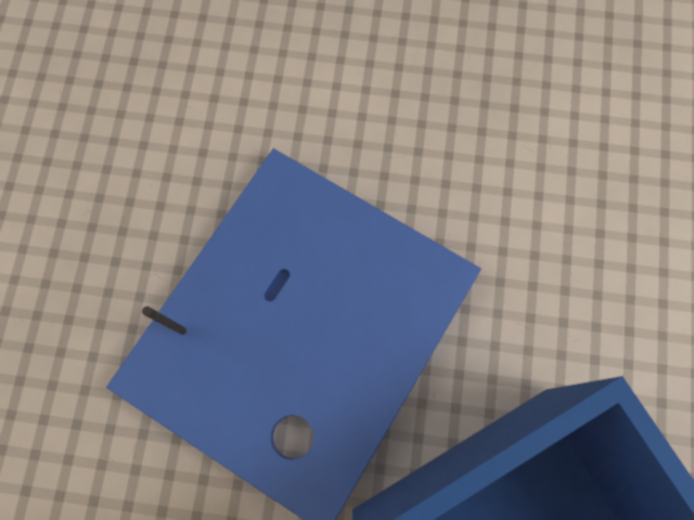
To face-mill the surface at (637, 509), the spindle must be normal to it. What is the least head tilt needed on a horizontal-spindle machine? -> 0°
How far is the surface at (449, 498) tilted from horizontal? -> 0°
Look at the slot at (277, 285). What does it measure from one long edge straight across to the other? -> 0.6cm
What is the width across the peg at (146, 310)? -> 0.4cm
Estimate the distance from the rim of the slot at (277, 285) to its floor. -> 0.7cm
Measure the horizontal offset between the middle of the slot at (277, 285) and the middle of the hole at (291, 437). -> 7.6cm
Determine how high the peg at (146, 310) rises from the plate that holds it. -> 5.8cm
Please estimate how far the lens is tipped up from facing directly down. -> 14°
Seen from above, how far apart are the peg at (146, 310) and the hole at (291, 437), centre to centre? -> 7.6cm
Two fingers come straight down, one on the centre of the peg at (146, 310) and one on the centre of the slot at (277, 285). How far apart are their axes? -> 5.2cm
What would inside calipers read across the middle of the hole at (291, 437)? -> 2.1cm
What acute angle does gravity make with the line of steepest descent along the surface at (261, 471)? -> 90°
